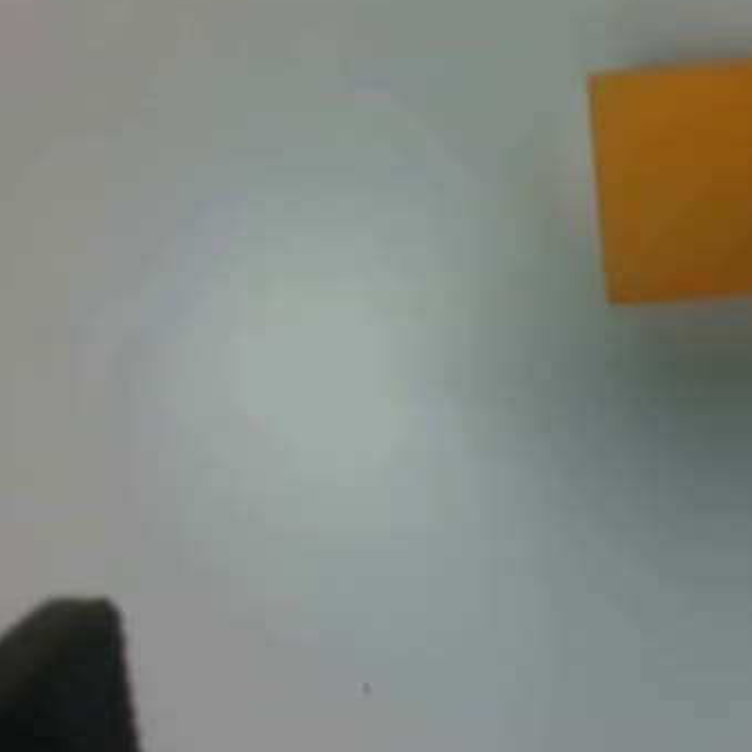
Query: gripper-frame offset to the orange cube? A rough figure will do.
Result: About 33 mm to the right, 4 mm up and 127 mm forward.
